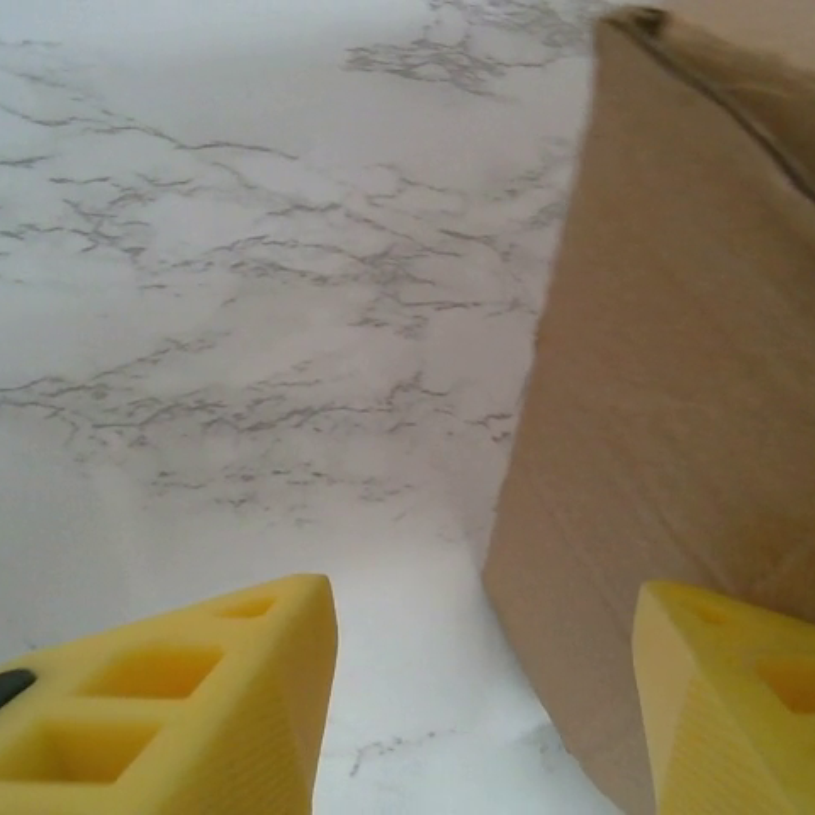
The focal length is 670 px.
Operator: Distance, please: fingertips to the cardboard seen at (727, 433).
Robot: 4.1 centimeters
